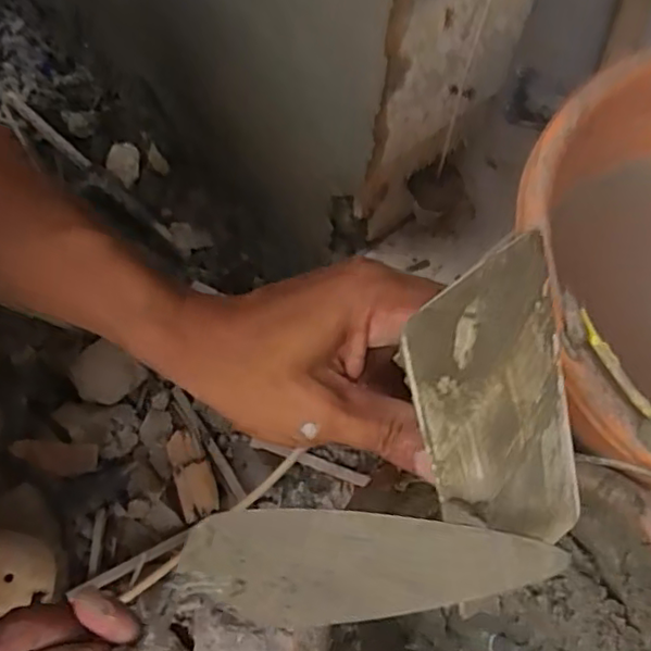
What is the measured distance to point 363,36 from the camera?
0.361 metres

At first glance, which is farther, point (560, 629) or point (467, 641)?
point (467, 641)

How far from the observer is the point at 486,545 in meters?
0.262

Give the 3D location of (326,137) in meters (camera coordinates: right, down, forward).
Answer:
(0.000, -0.118, 0.460)

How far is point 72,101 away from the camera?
29.23 inches

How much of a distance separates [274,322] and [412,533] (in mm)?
99

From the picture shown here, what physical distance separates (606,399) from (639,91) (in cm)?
20.9

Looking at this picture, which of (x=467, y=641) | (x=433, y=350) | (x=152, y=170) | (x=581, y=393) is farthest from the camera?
(x=152, y=170)

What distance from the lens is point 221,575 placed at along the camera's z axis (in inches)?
11.14

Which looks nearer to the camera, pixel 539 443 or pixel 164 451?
pixel 539 443

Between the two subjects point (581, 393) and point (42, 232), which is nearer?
point (42, 232)

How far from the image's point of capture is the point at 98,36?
749 millimetres

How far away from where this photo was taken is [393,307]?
263 mm

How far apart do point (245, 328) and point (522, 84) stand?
487mm

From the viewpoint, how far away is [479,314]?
0.222 m

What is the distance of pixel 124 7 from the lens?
0.667 metres

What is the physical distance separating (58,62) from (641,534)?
709 millimetres

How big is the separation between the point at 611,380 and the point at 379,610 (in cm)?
15.9

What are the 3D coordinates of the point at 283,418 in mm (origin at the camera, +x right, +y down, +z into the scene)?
(-17, 37, 264)

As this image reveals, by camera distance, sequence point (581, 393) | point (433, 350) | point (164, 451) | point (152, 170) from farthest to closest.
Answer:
point (152, 170)
point (164, 451)
point (581, 393)
point (433, 350)

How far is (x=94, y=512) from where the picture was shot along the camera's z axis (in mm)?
547

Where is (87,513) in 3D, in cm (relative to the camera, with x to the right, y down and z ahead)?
(-19.9, 15.8, 54.6)

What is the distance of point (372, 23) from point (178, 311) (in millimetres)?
175
